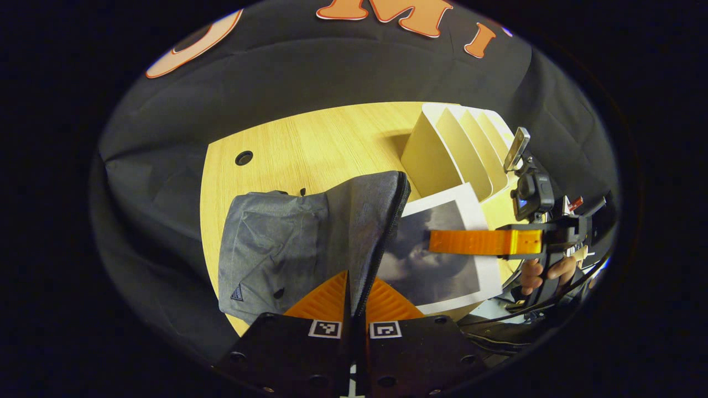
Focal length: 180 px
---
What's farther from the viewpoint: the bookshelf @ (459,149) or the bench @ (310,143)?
The bench

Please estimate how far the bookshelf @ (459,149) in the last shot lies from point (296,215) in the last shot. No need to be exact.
About 39 cm

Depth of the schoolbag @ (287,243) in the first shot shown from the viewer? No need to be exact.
About 30 cm

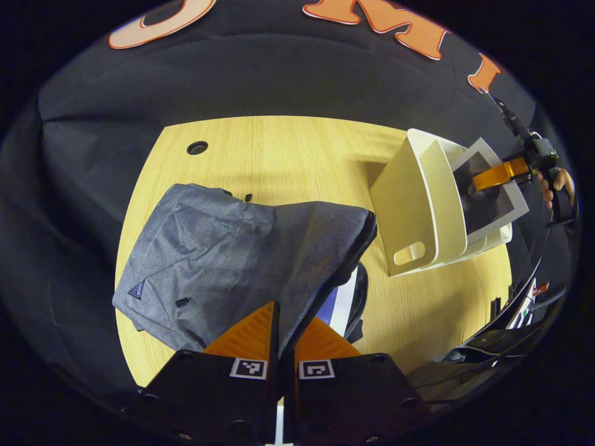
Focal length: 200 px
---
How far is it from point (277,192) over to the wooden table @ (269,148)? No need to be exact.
About 15 cm

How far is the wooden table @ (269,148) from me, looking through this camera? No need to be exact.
About 45 cm

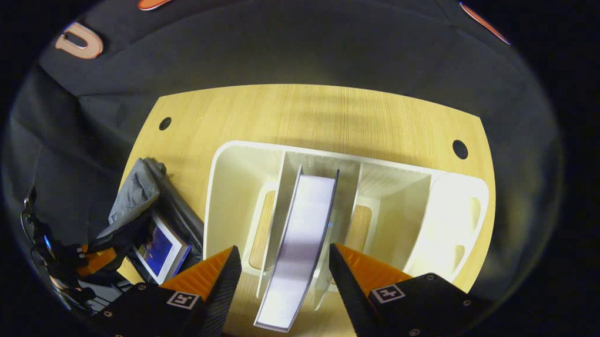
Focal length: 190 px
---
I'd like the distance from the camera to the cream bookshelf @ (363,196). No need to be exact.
About 33 cm

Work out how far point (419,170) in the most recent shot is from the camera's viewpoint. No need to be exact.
About 18 cm

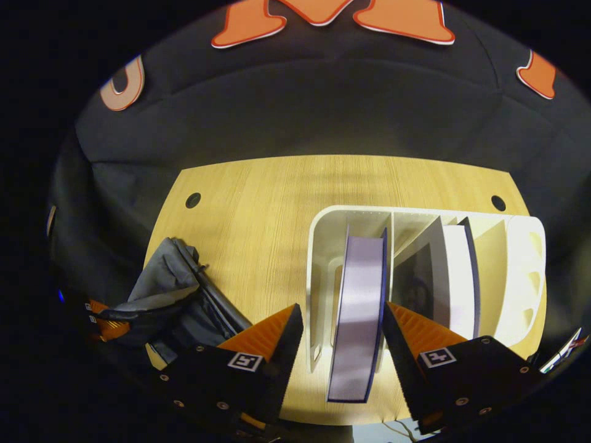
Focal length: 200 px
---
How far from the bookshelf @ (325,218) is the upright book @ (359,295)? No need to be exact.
About 11 cm

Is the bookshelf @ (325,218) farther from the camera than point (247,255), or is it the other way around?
Point (247,255)

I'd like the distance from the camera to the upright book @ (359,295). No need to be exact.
About 12 cm

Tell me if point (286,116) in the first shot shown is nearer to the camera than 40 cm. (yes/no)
No

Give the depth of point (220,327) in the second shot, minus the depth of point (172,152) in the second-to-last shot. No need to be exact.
-20 cm

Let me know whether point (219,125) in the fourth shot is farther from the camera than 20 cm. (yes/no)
Yes

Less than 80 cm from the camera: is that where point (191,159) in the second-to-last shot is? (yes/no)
Yes

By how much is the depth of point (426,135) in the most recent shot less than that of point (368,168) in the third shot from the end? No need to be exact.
15 cm

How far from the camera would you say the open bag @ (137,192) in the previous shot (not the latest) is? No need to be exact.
About 33 cm

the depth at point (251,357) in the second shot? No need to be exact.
About 7 cm

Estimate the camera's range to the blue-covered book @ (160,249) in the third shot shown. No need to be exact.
About 28 cm

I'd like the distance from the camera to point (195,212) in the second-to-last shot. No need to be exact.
About 37 cm

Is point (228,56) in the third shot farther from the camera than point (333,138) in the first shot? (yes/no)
No

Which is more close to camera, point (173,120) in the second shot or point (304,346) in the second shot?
Point (304,346) in the second shot

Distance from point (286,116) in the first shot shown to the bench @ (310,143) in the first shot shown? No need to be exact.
About 18 cm

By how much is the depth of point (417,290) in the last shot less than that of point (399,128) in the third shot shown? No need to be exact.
21 cm

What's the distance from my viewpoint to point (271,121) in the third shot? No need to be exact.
About 41 cm

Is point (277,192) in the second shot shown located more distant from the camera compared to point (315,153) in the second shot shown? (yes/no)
No

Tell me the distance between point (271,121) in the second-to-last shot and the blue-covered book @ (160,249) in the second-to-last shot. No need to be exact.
About 41 cm

